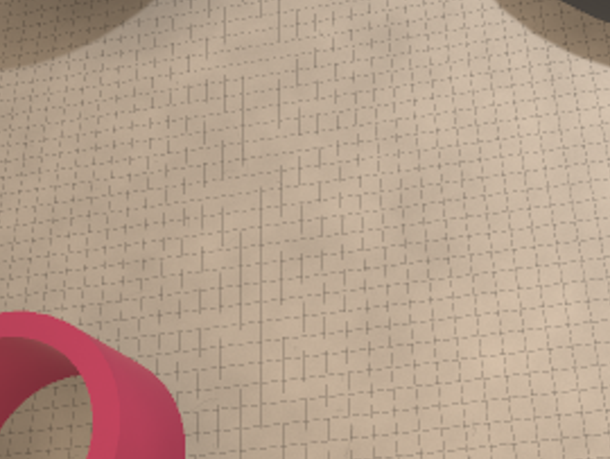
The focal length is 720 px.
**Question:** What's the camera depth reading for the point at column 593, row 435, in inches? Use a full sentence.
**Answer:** The camera sees the point at column 593, row 435 at a depth of 9.7 inches.

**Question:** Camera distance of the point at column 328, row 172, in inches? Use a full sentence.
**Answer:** The point at column 328, row 172 appears at a camera distance of 13.1 inches.

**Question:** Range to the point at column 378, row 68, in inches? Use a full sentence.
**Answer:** As far as I can tell, the point at column 378, row 68 is 13.9 inches from the camera.

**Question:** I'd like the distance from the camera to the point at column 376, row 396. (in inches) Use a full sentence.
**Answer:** The distance between the lens and the point at column 376, row 396 is 11.0 inches.

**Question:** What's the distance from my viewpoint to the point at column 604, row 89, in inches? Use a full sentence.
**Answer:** Relative to the camera, the point at column 604, row 89 sits at a depth of 12.3 inches.

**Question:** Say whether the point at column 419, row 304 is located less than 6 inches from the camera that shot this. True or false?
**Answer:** False.

